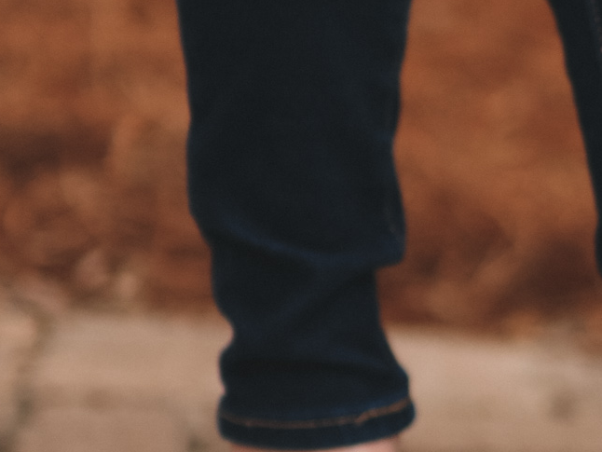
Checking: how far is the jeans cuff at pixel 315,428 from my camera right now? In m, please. 1.078
